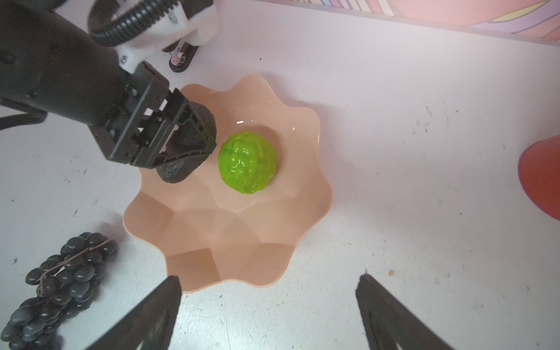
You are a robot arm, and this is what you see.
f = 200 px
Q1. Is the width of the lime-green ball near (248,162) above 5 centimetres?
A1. Yes

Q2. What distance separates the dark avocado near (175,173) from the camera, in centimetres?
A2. 22.7 centimetres

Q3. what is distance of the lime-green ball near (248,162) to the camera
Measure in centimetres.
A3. 22.2 centimetres

